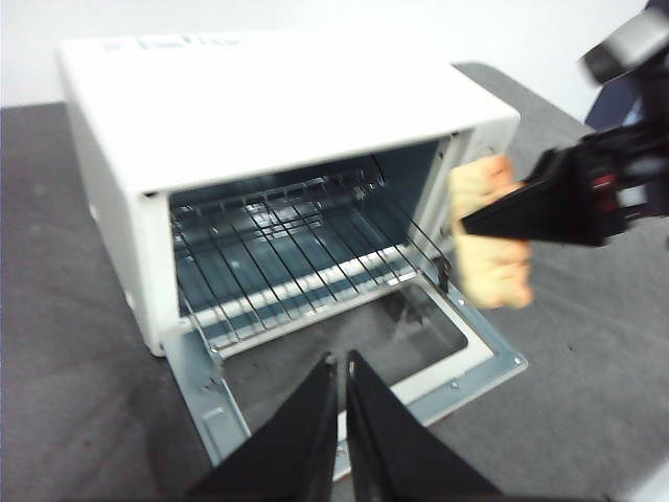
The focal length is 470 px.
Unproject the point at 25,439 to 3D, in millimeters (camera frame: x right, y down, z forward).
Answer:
(-237, 141, 354)

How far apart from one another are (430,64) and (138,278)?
352 millimetres

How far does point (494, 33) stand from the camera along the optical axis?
3.413 feet

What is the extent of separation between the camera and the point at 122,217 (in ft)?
1.026

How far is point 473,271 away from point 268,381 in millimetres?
214

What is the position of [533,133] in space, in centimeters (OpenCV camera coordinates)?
(35.6, -22.1, 88.9)

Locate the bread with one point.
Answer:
(491,251)

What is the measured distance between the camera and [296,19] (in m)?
0.767

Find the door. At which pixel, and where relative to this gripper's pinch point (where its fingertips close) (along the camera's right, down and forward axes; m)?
(418,345), offset (0.078, 0.067, 0.366)

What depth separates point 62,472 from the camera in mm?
344

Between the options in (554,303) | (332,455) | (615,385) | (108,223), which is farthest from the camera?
(554,303)

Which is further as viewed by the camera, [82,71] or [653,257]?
[653,257]

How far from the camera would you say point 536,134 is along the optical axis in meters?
0.891

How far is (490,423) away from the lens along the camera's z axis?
0.442 meters

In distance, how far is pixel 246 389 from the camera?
419mm

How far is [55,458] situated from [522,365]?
393 millimetres

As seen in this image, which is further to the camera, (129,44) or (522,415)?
(522,415)

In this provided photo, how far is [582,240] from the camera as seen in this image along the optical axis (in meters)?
0.298

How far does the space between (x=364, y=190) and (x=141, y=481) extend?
1.265ft
